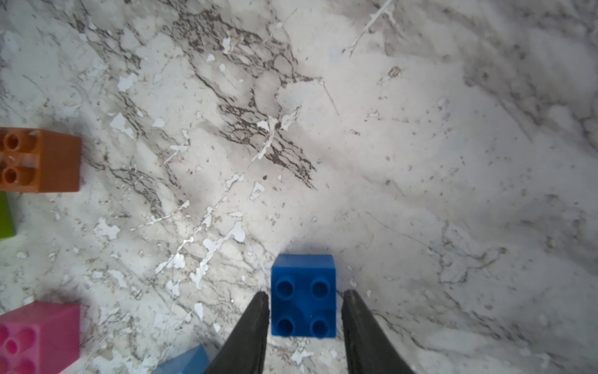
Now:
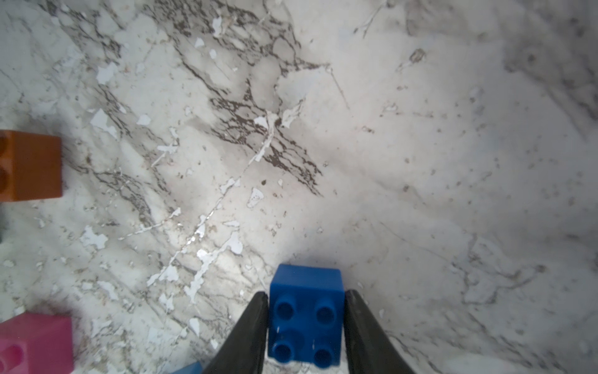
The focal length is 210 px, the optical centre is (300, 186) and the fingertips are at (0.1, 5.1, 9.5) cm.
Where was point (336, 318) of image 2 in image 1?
[330, 291]
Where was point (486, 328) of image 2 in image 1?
[459, 305]
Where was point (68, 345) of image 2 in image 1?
[75, 333]
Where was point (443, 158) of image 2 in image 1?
[418, 156]
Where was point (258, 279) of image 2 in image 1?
[259, 264]
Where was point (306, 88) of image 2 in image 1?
[302, 97]
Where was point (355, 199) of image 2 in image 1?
[344, 192]
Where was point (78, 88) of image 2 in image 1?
[100, 94]
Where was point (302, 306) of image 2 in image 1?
[300, 286]
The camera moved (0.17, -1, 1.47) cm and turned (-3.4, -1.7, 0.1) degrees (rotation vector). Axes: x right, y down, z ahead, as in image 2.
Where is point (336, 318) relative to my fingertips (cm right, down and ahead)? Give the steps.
Same point in image 1: (330, 291)
Lens distortion: small
Without the rotation = (330, 291) rotated by (3.4, 1.7, -0.1) degrees = (336, 276)
Disparity in y = 276 - 318 = -42 px
Pixels from centre = 276 - 186 = 90 px
Depth = (focal length * move down - pixels from centre * move ahead) / disparity = (210 * (-1) - 90 * 1.47) / (-42) = (-210 - 132.3) / (-42) = -342.3 / (-42) = 8.2 cm
Right of the camera ≈ 1.4 cm
Down from the camera ≈ 4.8 cm
Offset = (right, down, depth) - fingertips = (1.4, 4.8, 8.2) - (0.1, 5.1, 9.5) = (1.3, -0.3, -1.3) cm
Between the fingers? yes
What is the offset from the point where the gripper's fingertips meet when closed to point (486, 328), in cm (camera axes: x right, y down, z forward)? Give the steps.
Same point in image 1: (459, 305)
Lens distortion: small
Without the rotation = (459, 305) rotated by (3.4, 1.7, -0.1) degrees = (464, 291)
Disparity in y = 291 - 328 = -37 px
Pixels from centre = 291 - 186 = 105 px
Depth = (focal length * move down - pixels from centre * move ahead) / disparity = (210 * (-1) - 105 * 1.47) / (-37) = (-210 - 154.35) / (-37) = -364.35 / (-37) = 9.8 cm
Right of the camera ≈ 8.7 cm
Down from the camera ≈ 6.3 cm
Offset = (right, down, depth) - fingertips = (8.7, 6.3, 9.8) - (0.1, 5.1, 9.5) = (8.6, 1.2, 0.3) cm
Between the fingers? no
